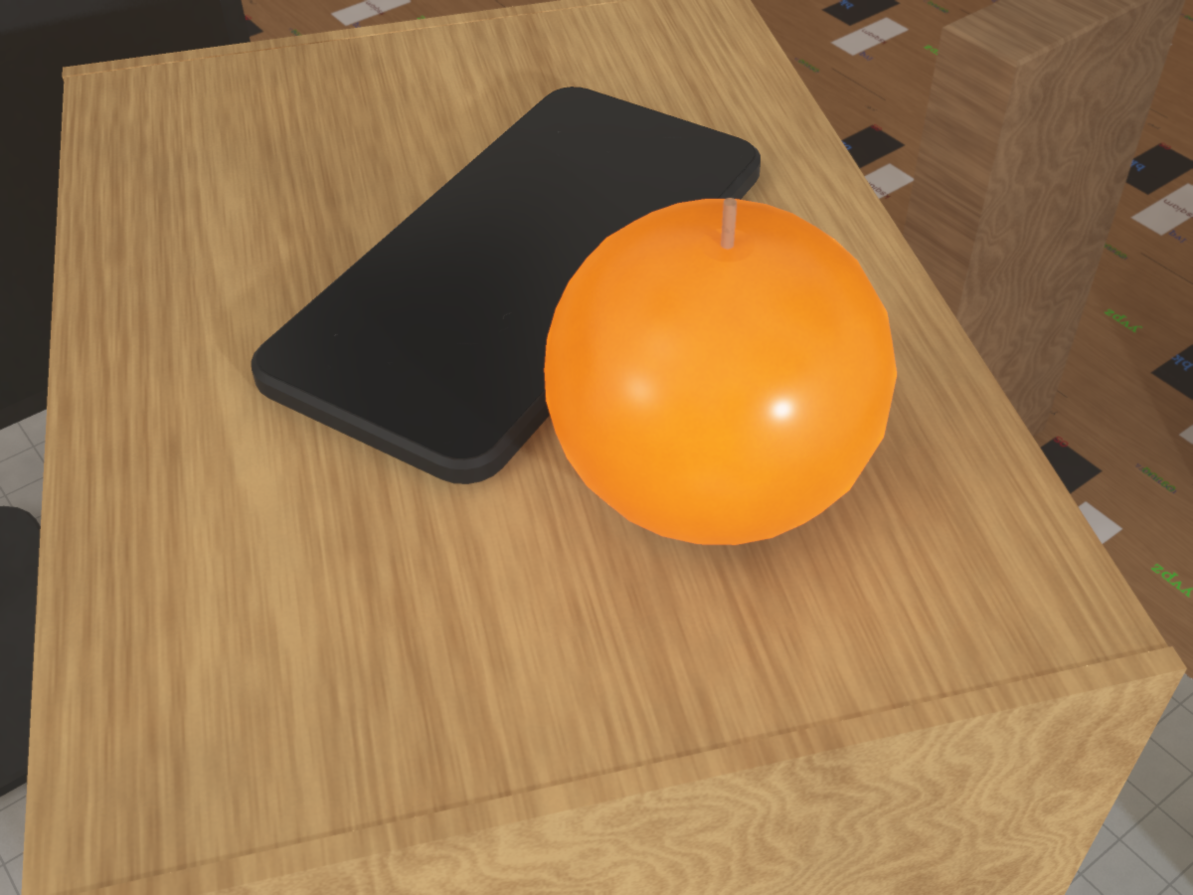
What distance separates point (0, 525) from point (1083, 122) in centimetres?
125.3

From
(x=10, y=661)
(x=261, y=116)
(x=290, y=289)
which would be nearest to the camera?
(x=290, y=289)

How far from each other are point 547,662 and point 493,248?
12.7cm

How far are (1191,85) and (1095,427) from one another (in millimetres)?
1021

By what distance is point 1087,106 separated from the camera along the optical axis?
4.937 feet

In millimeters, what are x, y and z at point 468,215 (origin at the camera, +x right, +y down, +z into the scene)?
(-35, -63, 367)

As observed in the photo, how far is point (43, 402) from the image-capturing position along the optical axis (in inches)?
23.61

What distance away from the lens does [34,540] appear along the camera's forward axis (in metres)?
0.706

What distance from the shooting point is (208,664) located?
27.7 centimetres

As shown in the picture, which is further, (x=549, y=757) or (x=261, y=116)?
(x=261, y=116)

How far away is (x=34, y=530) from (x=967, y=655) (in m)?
0.573

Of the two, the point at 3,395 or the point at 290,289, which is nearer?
the point at 290,289

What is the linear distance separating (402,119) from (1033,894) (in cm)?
28.4

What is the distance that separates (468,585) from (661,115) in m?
0.174

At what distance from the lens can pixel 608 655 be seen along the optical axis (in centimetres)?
27.7

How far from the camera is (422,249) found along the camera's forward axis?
357 mm

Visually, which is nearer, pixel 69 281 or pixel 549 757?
pixel 549 757

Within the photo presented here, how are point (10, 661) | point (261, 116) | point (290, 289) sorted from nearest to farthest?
point (290, 289), point (261, 116), point (10, 661)

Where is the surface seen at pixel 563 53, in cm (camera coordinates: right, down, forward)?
(-1.1, -12.9, 43.9)

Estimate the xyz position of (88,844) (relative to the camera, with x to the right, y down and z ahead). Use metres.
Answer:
(-0.094, 0.074, 0.250)

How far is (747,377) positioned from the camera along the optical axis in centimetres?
25.0

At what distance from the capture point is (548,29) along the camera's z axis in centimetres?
44.9

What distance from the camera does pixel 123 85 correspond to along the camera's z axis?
1.409ft
